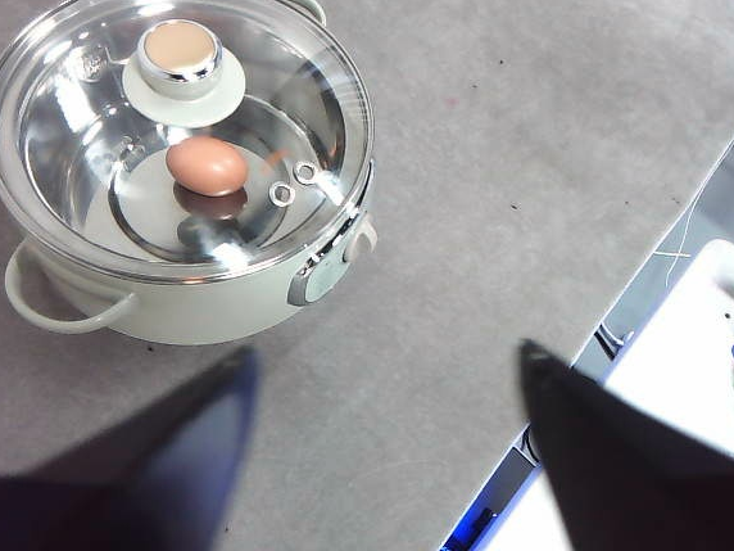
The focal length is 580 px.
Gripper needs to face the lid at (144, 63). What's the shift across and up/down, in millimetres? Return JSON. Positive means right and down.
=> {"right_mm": -136, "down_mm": -51}
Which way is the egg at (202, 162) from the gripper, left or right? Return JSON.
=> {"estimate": "left"}
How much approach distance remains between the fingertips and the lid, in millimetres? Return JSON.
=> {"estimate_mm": 229}
